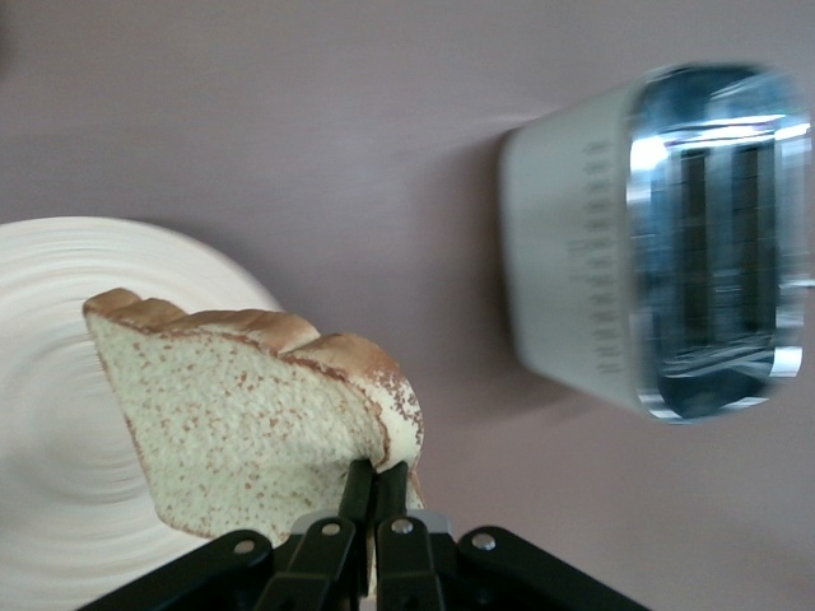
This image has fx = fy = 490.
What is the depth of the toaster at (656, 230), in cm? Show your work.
Real size ≈ 23.4 cm
Opposite edges: (653, 70), (661, 420)
Size in pixels = √((661 - 653)² + (420 - 70)²) = 350 px
Distance = focal length × real size / size in pixels = 490 × 23.4 / 350 = 32.8 cm
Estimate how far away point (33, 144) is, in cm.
34.9
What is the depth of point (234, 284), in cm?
36.5
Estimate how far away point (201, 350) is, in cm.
15.7
